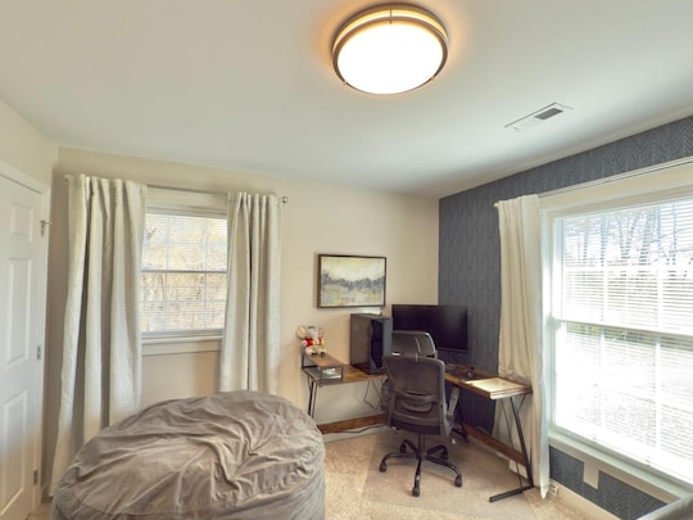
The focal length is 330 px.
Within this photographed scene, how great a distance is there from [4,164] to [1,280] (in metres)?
0.62

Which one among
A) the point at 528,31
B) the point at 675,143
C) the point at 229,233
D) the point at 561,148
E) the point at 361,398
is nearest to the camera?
the point at 528,31

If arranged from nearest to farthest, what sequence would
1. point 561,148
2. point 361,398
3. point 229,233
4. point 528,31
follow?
point 528,31
point 561,148
point 229,233
point 361,398

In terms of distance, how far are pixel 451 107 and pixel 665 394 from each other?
6.78 feet

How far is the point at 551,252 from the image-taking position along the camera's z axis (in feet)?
8.21

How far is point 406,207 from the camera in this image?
3654 millimetres

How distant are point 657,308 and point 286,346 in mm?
2736

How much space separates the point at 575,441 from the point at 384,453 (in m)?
1.49

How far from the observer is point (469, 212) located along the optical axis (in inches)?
132

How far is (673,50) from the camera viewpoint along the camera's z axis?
1.31 meters

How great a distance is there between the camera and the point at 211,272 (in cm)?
290

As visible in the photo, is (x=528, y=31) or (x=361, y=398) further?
(x=361, y=398)

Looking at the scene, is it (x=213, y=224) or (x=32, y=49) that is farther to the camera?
(x=213, y=224)

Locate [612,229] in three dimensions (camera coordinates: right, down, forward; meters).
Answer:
(1.79, -0.20, 2.18)

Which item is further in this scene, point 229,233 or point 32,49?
point 229,233

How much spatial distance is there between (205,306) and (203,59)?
2010mm

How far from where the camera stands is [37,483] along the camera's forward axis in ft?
7.06

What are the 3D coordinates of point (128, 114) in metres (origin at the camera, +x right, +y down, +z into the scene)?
(-1.27, -0.84, 1.95)

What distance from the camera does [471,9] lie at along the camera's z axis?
1138mm

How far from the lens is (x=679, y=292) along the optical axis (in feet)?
6.00

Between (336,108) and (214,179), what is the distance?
1.53 m

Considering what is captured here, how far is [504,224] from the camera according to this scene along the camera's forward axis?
273 centimetres

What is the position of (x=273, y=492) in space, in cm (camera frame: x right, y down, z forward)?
(-32, 103, 142)
